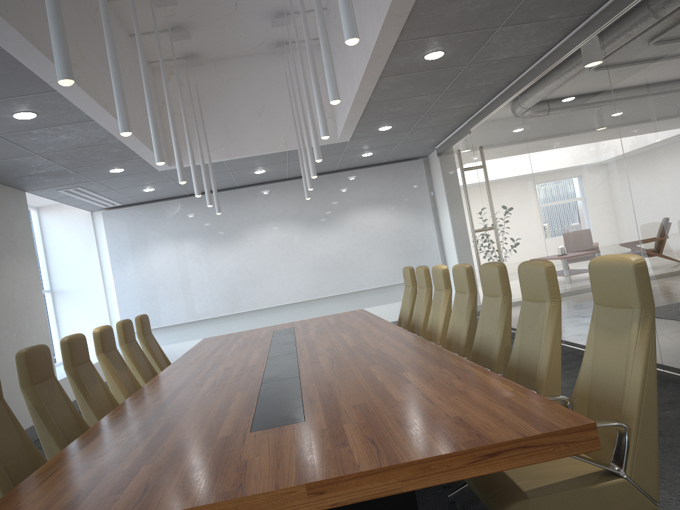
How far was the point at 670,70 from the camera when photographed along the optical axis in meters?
4.73

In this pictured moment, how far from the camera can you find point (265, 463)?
7.47 ft

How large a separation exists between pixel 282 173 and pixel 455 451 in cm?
973

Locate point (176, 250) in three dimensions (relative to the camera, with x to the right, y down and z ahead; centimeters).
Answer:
(-327, -9, 1181)

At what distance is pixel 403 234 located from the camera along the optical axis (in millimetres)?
12234

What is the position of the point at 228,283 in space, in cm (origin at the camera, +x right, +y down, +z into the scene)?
(-226, 57, 1188)

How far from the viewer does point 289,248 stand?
1202 centimetres

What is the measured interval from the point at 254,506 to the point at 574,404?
6.47 ft

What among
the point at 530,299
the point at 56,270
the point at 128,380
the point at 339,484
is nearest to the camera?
the point at 339,484

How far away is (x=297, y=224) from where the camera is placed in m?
12.0

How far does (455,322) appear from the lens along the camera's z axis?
543 cm

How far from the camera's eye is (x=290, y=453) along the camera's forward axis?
92.0 inches

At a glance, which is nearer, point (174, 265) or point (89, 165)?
point (89, 165)

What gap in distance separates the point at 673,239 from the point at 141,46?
4.71 meters

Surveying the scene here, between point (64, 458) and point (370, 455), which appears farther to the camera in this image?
point (64, 458)

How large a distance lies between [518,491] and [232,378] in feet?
7.91

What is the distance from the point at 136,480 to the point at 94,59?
15.2ft

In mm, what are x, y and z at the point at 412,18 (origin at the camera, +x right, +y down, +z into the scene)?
(600, -1965, 4903)

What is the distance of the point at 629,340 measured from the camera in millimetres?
2814

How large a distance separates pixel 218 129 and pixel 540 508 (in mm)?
7600

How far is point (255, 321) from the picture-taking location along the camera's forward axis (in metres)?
12.1

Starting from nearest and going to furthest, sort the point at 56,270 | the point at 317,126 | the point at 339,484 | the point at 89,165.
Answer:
the point at 339,484 → the point at 89,165 → the point at 317,126 → the point at 56,270

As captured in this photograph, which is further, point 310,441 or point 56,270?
point 56,270
